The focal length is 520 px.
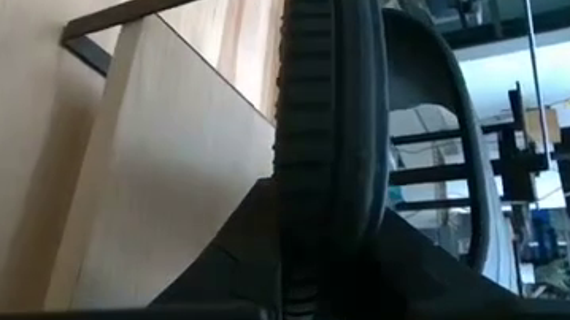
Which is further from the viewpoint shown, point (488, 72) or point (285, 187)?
point (488, 72)

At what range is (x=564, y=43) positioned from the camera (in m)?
4.311

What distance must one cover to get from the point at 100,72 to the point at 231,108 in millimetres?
64

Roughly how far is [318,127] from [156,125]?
0.427 feet

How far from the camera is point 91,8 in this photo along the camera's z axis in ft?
0.756

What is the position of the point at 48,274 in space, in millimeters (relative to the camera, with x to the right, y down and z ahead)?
(-91, 44, 198)

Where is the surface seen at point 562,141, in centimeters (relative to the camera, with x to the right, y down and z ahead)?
(153.2, -10.5, 289.3)

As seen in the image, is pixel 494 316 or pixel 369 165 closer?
pixel 494 316

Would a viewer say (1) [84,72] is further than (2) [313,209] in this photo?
Yes

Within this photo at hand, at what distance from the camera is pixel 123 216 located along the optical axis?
181 millimetres

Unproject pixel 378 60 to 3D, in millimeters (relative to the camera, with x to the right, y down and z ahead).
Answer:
(16, -17, 90)

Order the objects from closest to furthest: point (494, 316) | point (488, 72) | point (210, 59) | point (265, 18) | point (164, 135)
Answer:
1. point (494, 316)
2. point (164, 135)
3. point (210, 59)
4. point (265, 18)
5. point (488, 72)

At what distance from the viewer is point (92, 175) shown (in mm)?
181

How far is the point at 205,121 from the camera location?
233 millimetres

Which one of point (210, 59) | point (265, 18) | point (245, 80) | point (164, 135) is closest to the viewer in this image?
point (164, 135)

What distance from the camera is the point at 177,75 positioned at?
0.218 m

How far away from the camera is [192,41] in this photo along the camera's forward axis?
0.999ft

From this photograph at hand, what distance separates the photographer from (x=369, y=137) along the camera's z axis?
8.3 centimetres

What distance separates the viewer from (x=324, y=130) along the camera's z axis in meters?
0.084

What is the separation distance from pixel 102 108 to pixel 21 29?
0.047 meters

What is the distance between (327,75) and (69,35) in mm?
169

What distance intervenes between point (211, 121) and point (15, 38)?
9.0 cm

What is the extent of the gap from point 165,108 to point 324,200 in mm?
141
